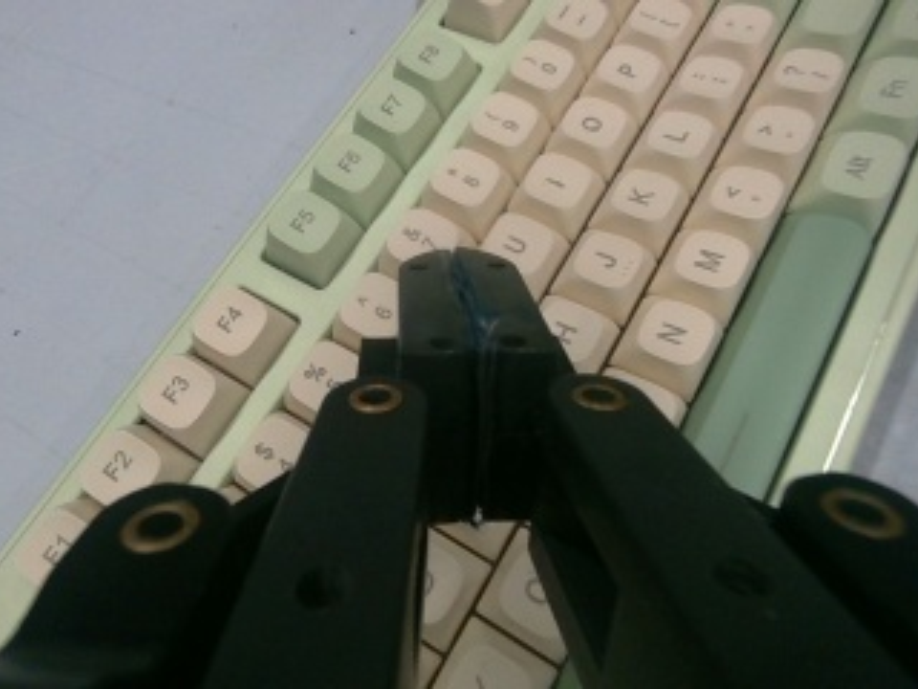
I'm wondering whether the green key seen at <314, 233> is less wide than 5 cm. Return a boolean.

True

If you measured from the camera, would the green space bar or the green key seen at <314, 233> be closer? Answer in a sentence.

Pretty sure it's the green space bar.

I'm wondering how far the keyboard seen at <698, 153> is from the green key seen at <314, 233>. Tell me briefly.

approx 9.0 cm

